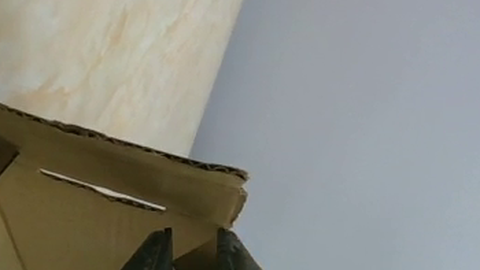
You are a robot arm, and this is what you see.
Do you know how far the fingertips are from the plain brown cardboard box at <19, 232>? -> 0.076 m
